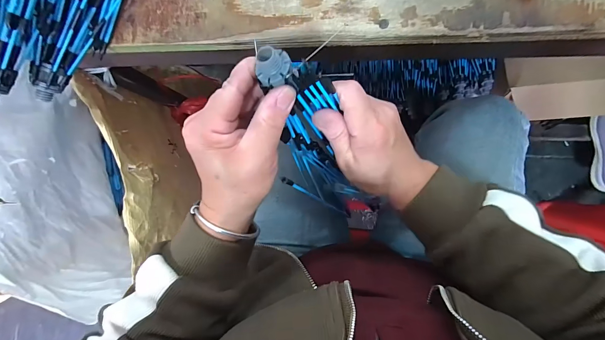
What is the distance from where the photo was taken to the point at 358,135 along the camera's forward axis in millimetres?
215

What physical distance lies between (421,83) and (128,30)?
629 mm

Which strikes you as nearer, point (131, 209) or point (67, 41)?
point (67, 41)

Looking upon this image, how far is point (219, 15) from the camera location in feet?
0.911

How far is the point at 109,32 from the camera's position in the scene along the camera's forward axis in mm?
288

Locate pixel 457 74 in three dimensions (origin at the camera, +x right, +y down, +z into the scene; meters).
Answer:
(0.368, -0.227, 0.698)

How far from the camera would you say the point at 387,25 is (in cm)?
25.6

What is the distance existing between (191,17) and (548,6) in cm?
30.8

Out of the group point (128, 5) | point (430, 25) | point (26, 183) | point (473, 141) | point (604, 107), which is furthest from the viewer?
point (604, 107)

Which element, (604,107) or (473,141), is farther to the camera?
(604,107)

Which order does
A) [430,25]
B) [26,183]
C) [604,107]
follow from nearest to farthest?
[430,25] < [26,183] < [604,107]

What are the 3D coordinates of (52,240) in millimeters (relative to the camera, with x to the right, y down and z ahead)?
(-442, 125, 520)

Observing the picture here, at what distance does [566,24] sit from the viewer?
0.774 ft

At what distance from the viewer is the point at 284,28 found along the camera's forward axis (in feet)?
0.882

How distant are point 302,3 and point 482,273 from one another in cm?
27.3

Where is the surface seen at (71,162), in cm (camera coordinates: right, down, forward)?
(-50.9, -1.6, 64.9)

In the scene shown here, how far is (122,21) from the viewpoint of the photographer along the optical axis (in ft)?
0.952

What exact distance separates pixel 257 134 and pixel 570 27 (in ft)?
0.865

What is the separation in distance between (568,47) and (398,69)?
45.3 centimetres

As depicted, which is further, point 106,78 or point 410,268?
point 106,78

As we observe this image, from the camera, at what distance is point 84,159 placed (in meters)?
0.695

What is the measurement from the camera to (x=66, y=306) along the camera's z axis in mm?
416

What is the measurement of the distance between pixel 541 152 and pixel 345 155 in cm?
102.6
